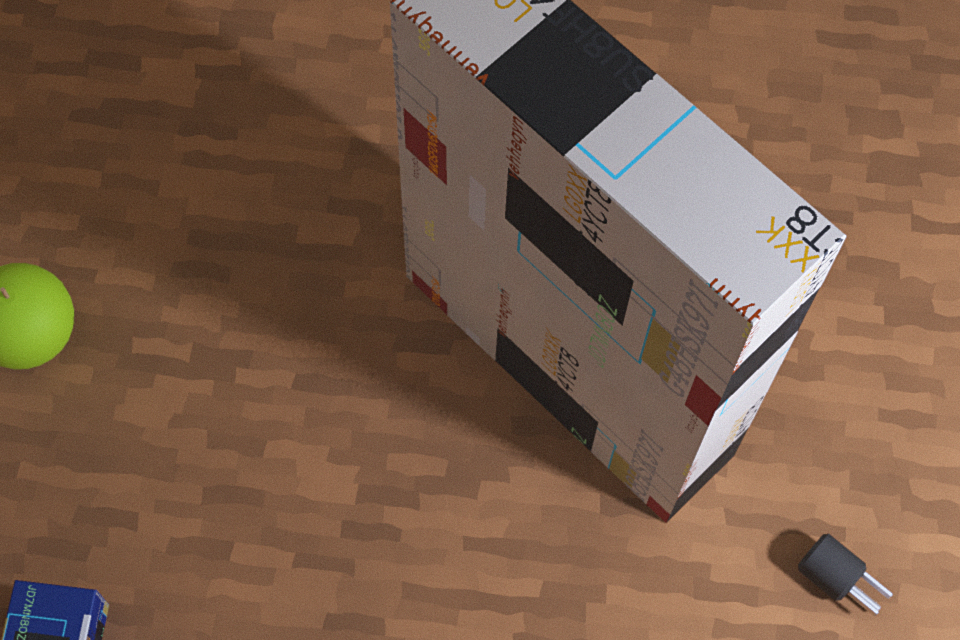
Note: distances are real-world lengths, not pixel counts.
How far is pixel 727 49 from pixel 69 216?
0.420m

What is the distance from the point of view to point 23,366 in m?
0.944

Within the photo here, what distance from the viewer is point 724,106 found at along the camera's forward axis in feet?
3.425

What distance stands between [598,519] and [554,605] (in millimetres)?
55

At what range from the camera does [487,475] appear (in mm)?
951

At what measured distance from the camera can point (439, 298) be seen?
975 mm

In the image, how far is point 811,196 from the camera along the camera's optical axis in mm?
1021

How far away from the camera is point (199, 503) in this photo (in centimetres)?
94.2

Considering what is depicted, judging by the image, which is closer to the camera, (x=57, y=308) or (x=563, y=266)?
(x=563, y=266)

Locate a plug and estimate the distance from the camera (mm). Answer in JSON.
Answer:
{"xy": [839, 572], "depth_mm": 903}

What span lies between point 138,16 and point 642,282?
47.6cm

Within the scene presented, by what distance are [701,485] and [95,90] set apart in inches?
17.48

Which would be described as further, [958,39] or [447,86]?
[958,39]

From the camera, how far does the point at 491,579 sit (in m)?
0.928

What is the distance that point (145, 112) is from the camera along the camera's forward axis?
1.036 m

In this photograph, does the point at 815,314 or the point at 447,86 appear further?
the point at 815,314

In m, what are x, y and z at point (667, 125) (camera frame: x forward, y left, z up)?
(0.703, -0.079, 0.081)

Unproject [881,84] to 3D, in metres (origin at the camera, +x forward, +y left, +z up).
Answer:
(1.052, -0.252, 0.148)
